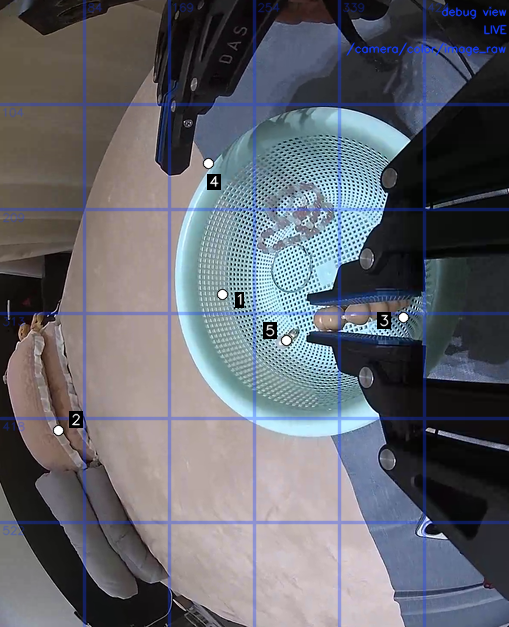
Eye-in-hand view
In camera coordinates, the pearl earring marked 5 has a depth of 236 mm.
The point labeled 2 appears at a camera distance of 820 mm.
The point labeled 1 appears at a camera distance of 237 mm.
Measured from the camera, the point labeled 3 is 165 mm away.
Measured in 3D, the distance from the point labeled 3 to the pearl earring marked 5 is 106 mm.
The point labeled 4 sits 291 mm from the camera.
